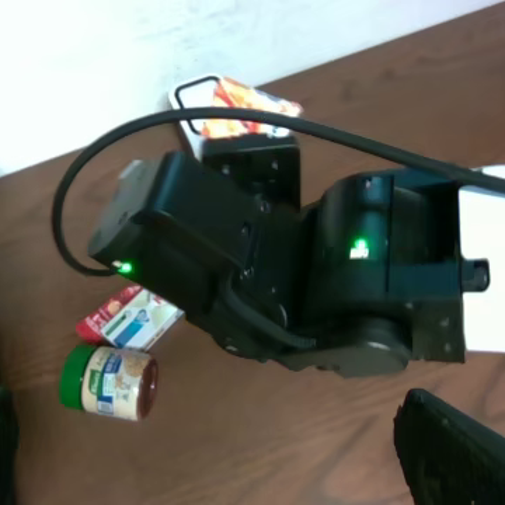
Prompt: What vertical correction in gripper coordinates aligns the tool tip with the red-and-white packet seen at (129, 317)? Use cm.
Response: down by 22.9

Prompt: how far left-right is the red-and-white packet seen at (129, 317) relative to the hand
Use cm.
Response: left by 8.6

